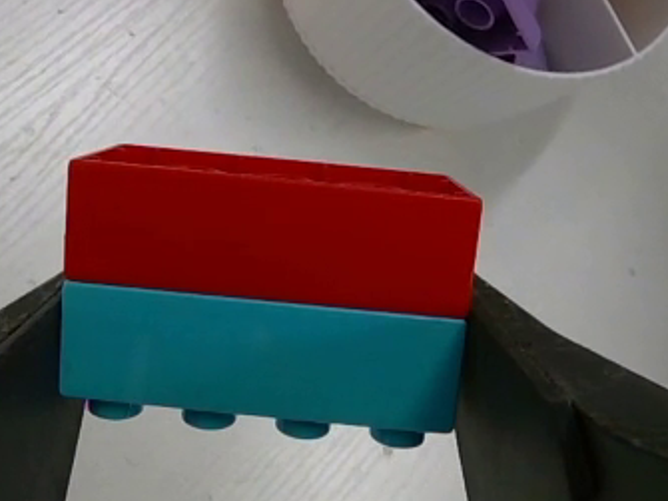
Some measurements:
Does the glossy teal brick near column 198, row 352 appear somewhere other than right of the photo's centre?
yes

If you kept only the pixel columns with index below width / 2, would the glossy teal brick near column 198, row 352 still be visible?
yes

